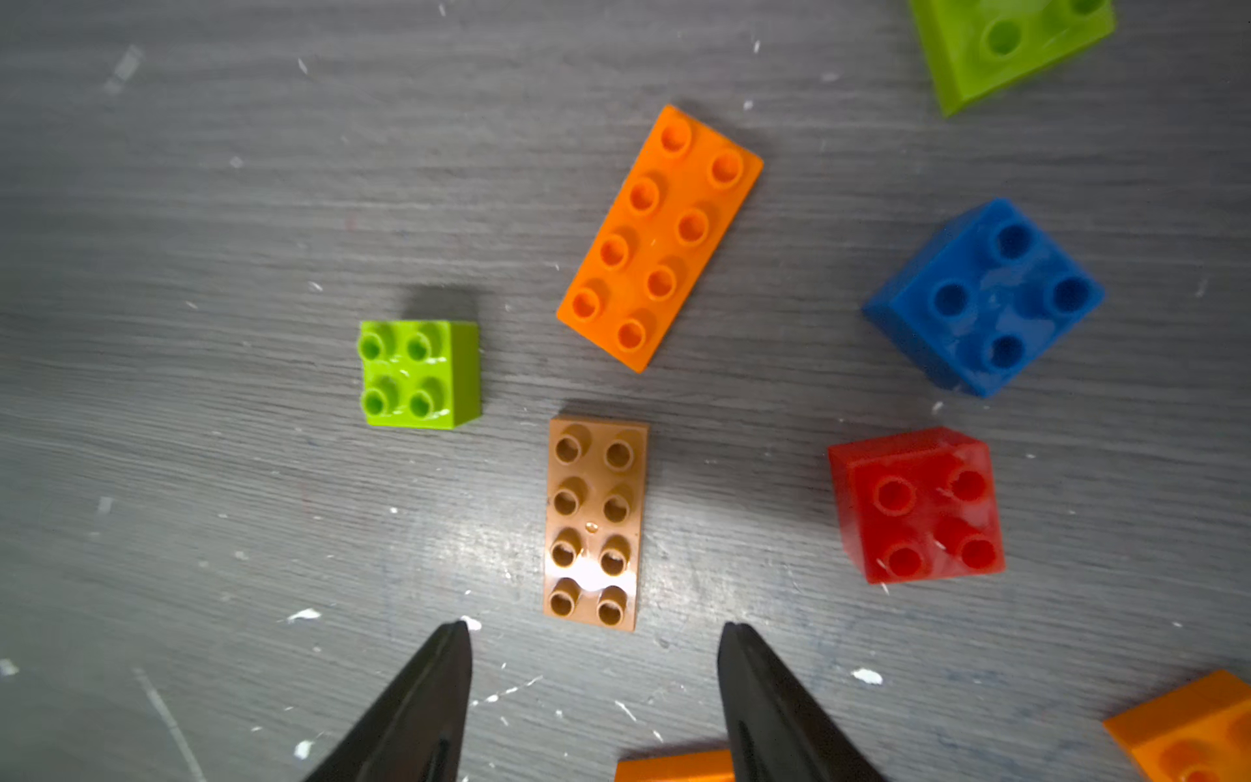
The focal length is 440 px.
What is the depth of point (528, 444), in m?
0.152
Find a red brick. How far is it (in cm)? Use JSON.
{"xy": [917, 504], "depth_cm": 10.8}
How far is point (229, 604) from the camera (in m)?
0.193
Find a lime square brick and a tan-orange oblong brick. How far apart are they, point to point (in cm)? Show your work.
Lime square brick: pixel (419, 373), depth ≈ 13.8 cm
Tan-orange oblong brick: pixel (592, 521), depth ≈ 13.8 cm
Gap in the image plane ≈ 7.0 cm
Depth gap = 13.8 - 13.8 = 0.0 cm
Straight-line distance = √(gap in the image plane² + depth gap²) = √(7.0² + 0.0²) = 7.0 cm
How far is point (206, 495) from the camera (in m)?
0.189
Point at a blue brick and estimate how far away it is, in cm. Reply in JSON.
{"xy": [984, 298], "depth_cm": 10.1}
